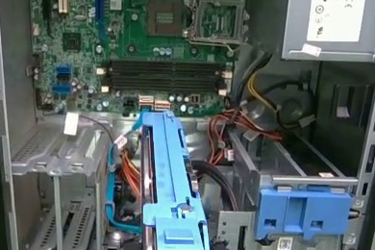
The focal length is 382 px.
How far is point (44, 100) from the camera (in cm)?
47.2
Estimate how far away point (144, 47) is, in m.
0.457
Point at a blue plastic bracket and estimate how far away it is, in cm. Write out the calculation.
Position in the image: (306, 209)
Endpoints: (255, 214), (348, 217)
Apparent span = sqrt((348 - 255)^2 + (217 - 214)^2) = 93 px
Real span ≈ 8.4 cm
Depth = focal length * real span / apparent span = 382 * 8.4 / 93 = 34.5 cm
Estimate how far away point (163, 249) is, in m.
0.136
